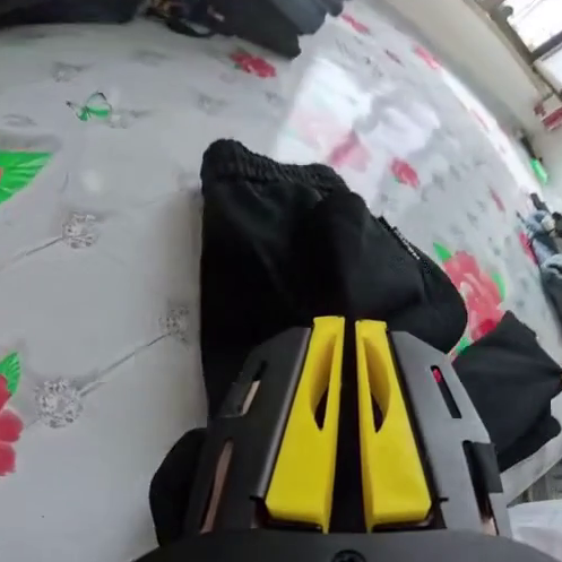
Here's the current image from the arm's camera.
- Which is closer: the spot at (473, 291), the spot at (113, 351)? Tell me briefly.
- That would be the spot at (113, 351).
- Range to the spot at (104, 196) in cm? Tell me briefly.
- 27 cm.
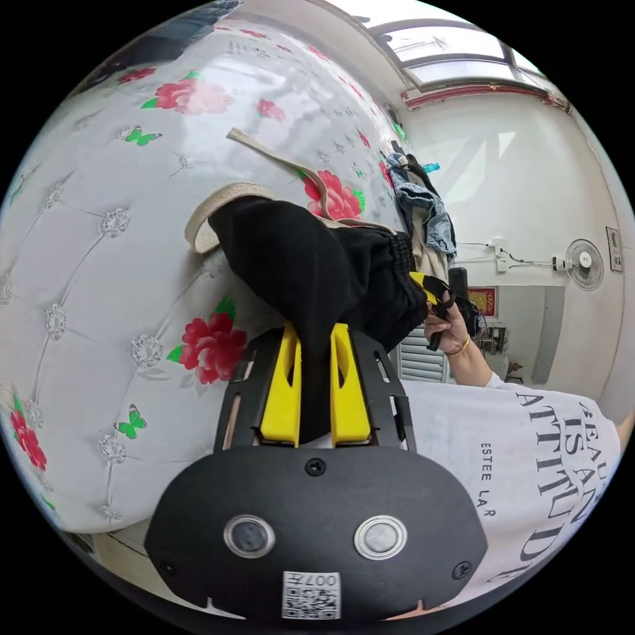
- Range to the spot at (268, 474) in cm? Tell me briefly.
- 4 cm.
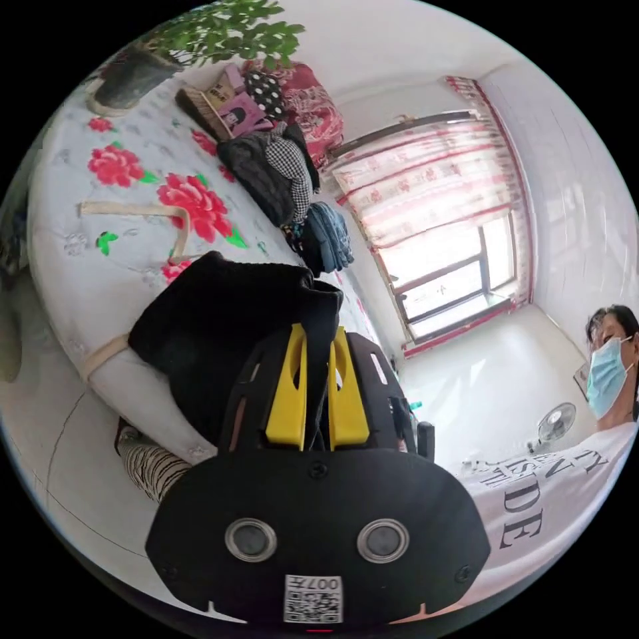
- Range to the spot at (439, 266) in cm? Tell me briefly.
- 213 cm.
